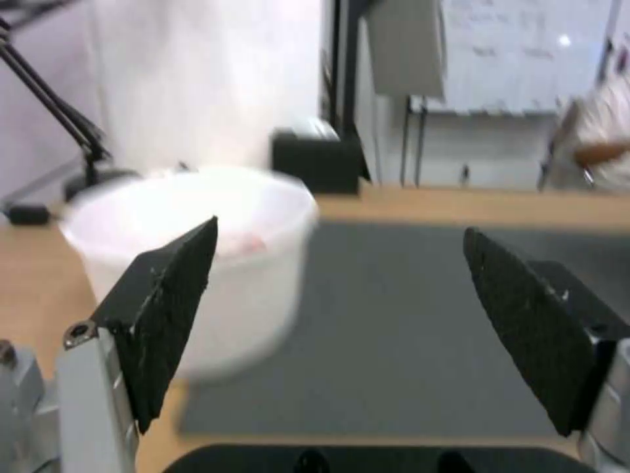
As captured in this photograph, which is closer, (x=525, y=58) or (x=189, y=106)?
(x=189, y=106)

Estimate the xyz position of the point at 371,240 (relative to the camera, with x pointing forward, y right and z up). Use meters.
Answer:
(0.522, 0.095, -0.002)

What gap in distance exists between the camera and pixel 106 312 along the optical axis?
81 millimetres

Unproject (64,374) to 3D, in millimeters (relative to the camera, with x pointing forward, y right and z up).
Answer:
(68, -54, -22)

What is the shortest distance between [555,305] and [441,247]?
0.445m

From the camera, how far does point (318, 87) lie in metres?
0.770

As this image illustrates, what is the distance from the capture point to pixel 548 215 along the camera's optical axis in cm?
66.6

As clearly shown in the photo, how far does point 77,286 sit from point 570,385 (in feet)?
1.546

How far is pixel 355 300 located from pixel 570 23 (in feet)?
10.897

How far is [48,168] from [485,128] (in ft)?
10.294

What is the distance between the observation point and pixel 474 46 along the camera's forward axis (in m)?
2.628

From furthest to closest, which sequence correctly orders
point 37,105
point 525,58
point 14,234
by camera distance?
point 525,58 > point 37,105 > point 14,234

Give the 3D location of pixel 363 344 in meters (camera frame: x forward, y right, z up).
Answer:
(0.319, 0.051, -0.079)

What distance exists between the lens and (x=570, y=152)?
71.25 inches

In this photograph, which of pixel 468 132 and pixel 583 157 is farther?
pixel 468 132

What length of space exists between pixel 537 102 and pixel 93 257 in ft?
11.172

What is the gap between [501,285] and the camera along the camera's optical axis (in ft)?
0.350

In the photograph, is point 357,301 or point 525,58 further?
point 525,58

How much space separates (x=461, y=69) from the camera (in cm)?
267.3

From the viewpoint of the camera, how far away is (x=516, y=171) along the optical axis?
3014mm

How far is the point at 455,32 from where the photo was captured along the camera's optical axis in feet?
8.527

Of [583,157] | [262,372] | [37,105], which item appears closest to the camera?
[262,372]

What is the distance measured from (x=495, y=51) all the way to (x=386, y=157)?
3.570 feet
